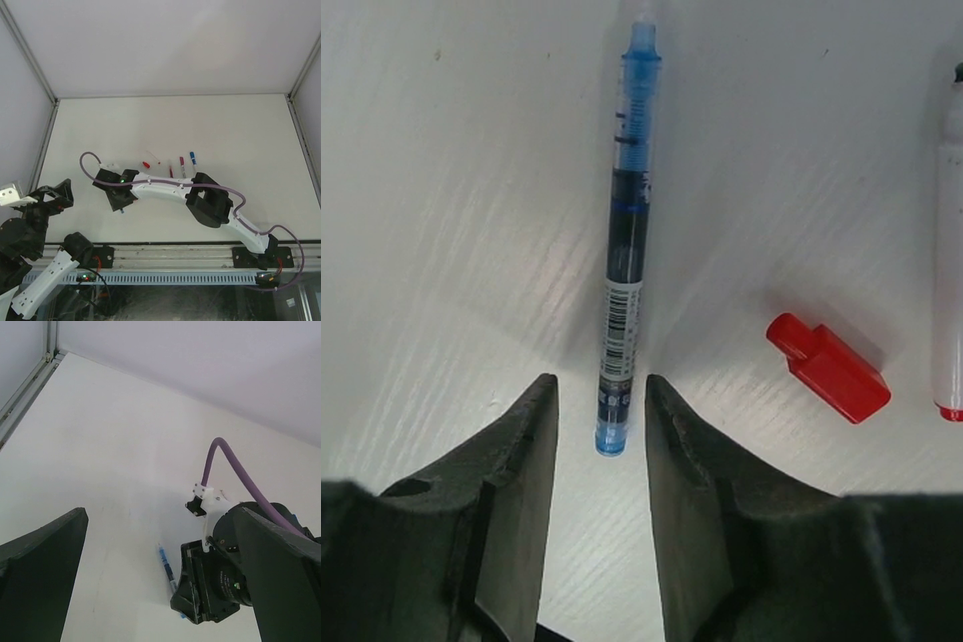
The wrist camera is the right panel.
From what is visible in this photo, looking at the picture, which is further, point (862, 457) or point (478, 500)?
point (862, 457)

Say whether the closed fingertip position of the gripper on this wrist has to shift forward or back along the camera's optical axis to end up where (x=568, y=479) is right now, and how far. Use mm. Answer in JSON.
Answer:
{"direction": "forward", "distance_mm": 27}

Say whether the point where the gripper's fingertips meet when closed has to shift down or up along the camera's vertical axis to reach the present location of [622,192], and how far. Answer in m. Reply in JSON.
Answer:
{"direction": "up", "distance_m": 0.048}

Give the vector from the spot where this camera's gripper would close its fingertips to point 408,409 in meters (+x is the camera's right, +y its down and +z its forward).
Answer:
(-0.067, 0.013, 0.022)

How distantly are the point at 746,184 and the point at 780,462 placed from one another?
86 mm

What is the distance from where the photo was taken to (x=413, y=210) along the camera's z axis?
13.9 centimetres

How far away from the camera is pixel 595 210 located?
0.134 metres

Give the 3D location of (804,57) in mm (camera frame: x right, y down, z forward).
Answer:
(35, -56, 114)

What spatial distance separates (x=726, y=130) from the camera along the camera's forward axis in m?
0.122

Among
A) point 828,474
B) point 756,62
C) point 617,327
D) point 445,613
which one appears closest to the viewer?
point 445,613

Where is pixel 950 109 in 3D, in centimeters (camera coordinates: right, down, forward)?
(6.5, -4.5, 11.3)

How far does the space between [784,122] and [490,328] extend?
9.6 cm

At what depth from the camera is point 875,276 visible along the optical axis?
133 mm

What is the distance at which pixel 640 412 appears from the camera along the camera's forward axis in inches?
6.31

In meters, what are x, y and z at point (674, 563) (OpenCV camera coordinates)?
(0.005, 0.039, 0.085)

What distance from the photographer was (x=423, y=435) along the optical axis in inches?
6.90

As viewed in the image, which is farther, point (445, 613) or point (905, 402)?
point (905, 402)

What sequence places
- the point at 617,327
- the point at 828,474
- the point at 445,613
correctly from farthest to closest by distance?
the point at 828,474, the point at 617,327, the point at 445,613

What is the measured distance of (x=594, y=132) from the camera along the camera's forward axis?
12.5 centimetres

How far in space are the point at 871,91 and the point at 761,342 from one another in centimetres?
6.5

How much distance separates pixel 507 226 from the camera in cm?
13.8

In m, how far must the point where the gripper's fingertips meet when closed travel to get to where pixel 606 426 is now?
0.016

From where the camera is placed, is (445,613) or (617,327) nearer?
(445,613)

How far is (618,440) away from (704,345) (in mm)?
40

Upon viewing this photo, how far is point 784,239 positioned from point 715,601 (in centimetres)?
9.1

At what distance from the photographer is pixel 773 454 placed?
161mm

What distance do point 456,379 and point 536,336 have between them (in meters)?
0.033
